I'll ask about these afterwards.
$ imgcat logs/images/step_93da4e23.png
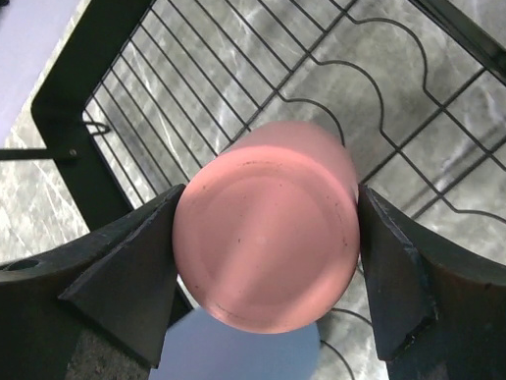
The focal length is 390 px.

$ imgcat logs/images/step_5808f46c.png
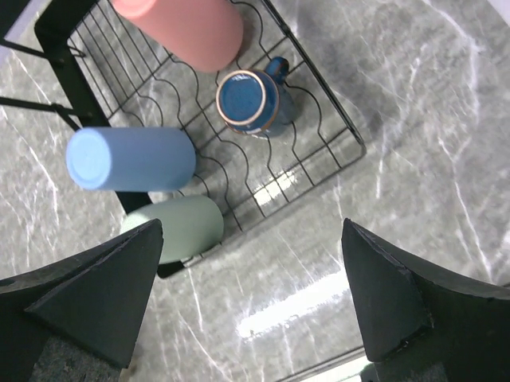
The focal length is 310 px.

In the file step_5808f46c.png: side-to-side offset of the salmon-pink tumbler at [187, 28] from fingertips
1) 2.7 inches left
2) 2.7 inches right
1) 2.7 inches left

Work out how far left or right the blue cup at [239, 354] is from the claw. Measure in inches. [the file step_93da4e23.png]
0.7 inches left

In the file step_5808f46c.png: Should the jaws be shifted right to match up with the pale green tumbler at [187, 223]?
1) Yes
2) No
2) No

